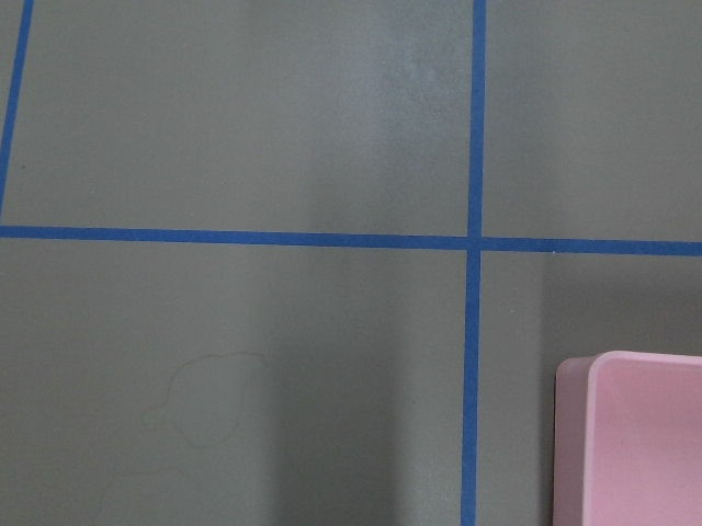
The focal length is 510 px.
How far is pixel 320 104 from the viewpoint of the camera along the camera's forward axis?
1.346 feet

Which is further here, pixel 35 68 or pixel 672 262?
pixel 35 68

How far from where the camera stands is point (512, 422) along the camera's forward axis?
360mm

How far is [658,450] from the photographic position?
0.343 meters

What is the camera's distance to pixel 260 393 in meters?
0.386

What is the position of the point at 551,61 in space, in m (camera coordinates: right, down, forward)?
(0.153, -0.154, 0.391)

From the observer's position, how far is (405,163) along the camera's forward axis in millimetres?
395

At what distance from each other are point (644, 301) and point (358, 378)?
21.2 centimetres

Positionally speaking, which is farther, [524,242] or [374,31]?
[374,31]

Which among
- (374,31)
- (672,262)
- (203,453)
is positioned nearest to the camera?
(672,262)

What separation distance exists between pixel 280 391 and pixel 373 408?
7.2 centimetres

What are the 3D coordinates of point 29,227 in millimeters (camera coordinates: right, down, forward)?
(-274, -29, 430)

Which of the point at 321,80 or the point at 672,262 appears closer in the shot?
the point at 672,262

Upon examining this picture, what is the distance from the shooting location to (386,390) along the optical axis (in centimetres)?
37.4

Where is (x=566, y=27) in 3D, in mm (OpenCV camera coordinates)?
(166, -181, 392)

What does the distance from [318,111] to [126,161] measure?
0.549ft

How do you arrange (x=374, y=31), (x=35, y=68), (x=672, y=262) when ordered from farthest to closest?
(x=35, y=68) → (x=374, y=31) → (x=672, y=262)

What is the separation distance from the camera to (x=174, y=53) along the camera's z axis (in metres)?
0.433

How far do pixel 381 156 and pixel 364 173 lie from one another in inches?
0.74

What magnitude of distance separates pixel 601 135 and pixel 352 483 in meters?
0.317

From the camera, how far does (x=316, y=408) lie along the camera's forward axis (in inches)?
14.94

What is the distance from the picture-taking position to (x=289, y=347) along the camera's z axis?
1.273 ft

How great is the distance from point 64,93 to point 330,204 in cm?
26.0
